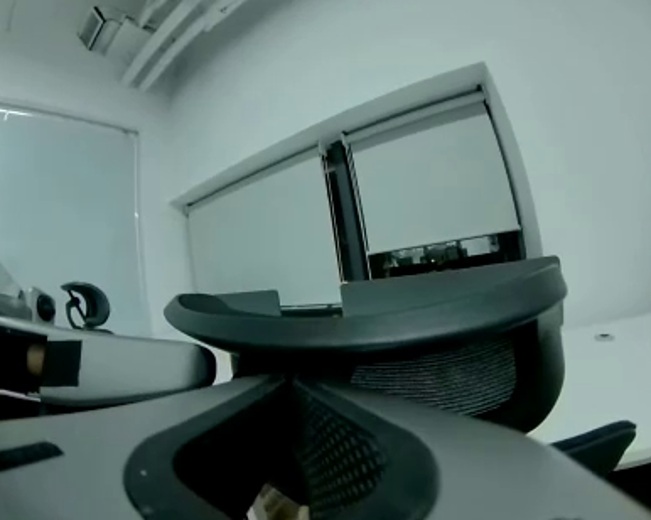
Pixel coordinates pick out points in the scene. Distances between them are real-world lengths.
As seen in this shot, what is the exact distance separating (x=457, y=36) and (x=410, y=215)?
0.802m

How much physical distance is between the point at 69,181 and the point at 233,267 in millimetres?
1265

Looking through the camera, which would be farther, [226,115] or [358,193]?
[226,115]

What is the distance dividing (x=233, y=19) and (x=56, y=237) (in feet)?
6.490

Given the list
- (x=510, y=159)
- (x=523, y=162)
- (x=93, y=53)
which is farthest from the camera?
(x=93, y=53)

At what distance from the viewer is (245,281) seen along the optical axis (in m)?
1.573

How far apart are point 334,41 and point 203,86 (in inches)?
43.57

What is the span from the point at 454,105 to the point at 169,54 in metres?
1.898

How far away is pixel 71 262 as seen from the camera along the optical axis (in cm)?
113.1

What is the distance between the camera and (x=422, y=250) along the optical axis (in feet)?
3.685

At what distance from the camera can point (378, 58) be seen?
0.959 metres

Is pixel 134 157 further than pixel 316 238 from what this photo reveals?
Yes

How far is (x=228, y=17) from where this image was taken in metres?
1.419

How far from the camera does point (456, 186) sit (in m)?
1.036

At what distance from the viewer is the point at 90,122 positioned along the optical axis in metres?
1.222

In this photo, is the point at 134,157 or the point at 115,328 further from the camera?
the point at 134,157

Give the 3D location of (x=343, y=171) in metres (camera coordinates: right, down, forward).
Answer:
(0.098, -0.461, 1.290)

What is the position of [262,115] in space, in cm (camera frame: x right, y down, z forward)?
(-34.2, -81.4, 128.3)

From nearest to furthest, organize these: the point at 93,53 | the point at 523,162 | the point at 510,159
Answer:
the point at 523,162 < the point at 510,159 < the point at 93,53

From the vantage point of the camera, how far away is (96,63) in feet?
3.917

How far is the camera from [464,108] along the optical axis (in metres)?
0.980

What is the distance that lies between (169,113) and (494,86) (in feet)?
7.585

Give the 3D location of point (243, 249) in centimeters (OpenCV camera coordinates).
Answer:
(-51.9, -6.9, 156.5)
